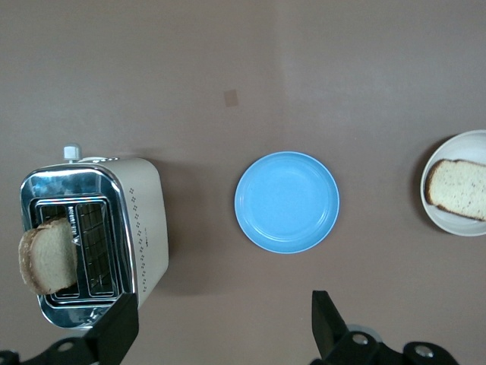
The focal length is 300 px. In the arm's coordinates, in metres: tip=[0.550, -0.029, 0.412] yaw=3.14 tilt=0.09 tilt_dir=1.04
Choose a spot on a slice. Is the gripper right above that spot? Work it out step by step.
Slice: pixel (48, 258)
Going straight down, the gripper lands at: (249, 182)
Gap right in the picture ~ -0.270 m
Gap up in the picture ~ -0.069 m
Picture right, in the arm's axes = (cos(yaw), sin(yaw)) = (cos(3.14), sin(3.14)) = (-1.000, 0.002)
Picture up, in the arm's axes = (-sin(yaw), cos(yaw)) = (-0.002, -1.000)
Move = gap right * picture right + gap up * picture up = -0.270 * (-1.000, 0.002) + (-0.069) * (-0.002, -1.000) = (0.270, 0.068) m
Goal = tip + move = (0.550, -0.029) + (0.270, 0.068) = (0.820, 0.039) m
Length of the move = sqrt(0.270**2 + 0.068**2) = 0.278 m
Lined up (within 0.02 m)? 0.278 >= 0.02, so no
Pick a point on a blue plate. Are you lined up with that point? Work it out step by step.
Blue plate: pixel (287, 194)
Going straight down, the gripper lands at: (249, 182)
Gap right in the picture ~ 0.072 m
Gap up in the picture ~ -0.024 m
Picture right, in the arm's axes = (cos(yaw), sin(yaw)) = (cos(3.14), sin(3.14)) = (-1.000, 0.002)
Picture up, in the arm's axes = (-sin(yaw), cos(yaw)) = (-0.002, -1.000)
Move = gap right * picture right + gap up * picture up = 0.072 * (-1.000, 0.002) + (-0.024) * (-0.002, -1.000) = (-0.072, 0.024) m
Goal = tip + move = (0.550, -0.029) + (-0.072, 0.024) = (0.478, -0.005) m
Length of the move = sqrt((-0.072)**2 + 0.024**2) = 0.076 m
Lined up (within 0.02 m)? 0.076 >= 0.02, so no
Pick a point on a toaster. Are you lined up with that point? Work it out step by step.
Toaster: pixel (110, 198)
Going straight down, the gripper lands at: (249, 182)
Gap right in the picture ~ -0.187 m
Gap up in the picture ~ 0.008 m (measured parallel to the ground, though from here the point appears below the landing spot)
Picture right, in the arm's axes = (cos(yaw), sin(yaw)) = (cos(3.14), sin(3.14)) = (-1.000, 0.002)
Picture up, in the arm's axes = (-sin(yaw), cos(yaw)) = (-0.002, -1.000)
Move = gap right * picture right + gap up * picture up = -0.187 * (-1.000, 0.002) + 0.008 * (-0.002, -1.000) = (0.187, -0.008) m
Goal = tip + move = (0.550, -0.029) + (0.187, -0.008) = (0.737, -0.037) m
Length of the move = sqrt(0.187**2 + (-0.008)**2) = 0.187 m
Lined up (within 0.02 m)? 0.187 >= 0.02, so no
